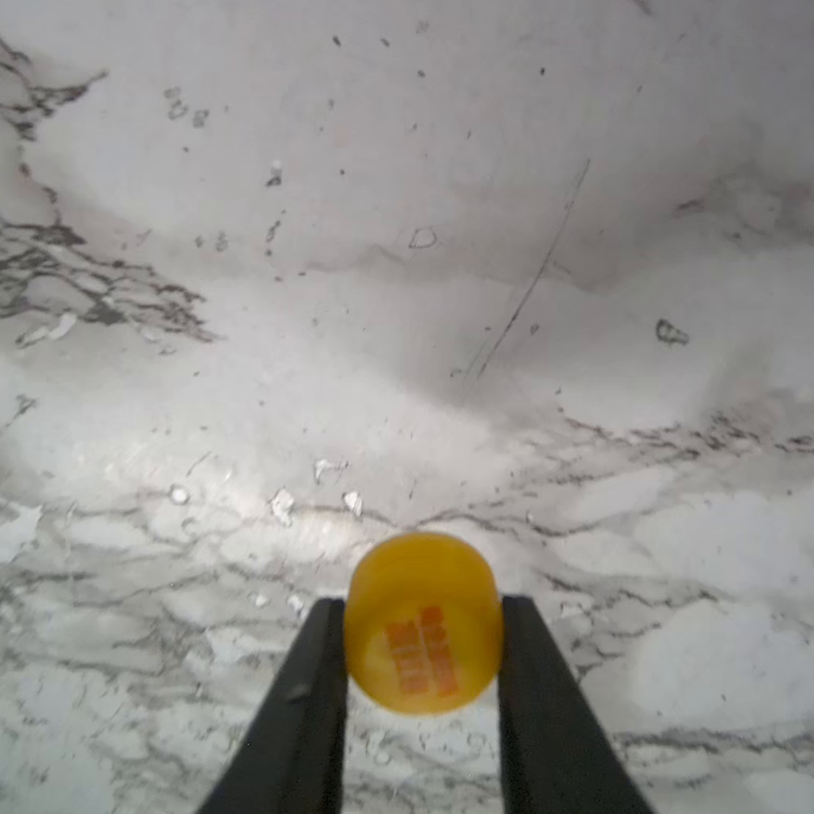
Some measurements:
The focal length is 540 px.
Query: Determine whether the orange-yellow cap at x=425, y=602 is narrower than 5 cm. True or false?
Result: true
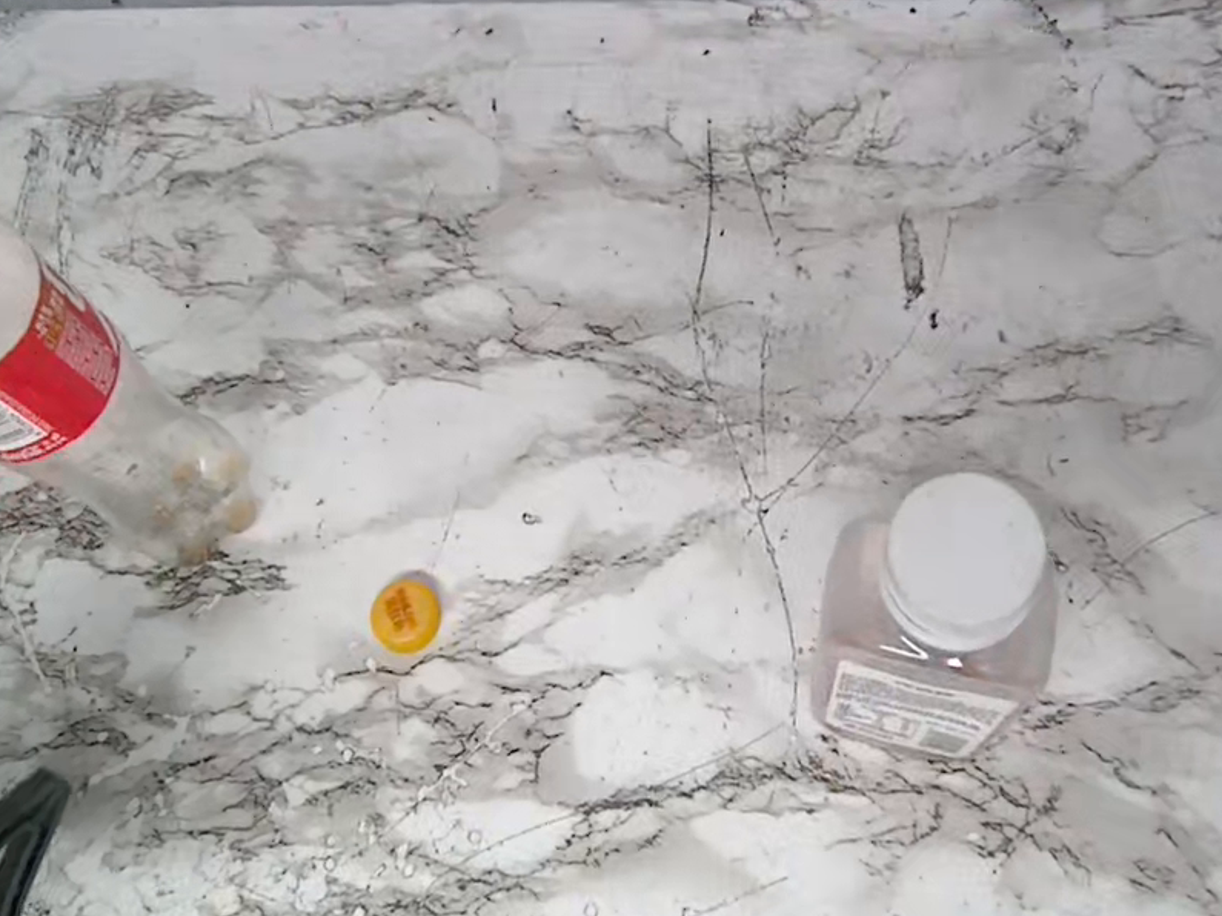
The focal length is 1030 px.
Query: Determine whether the white cap at x=961, y=538 is narrower than 6.2 cm. True or false?
Result: true
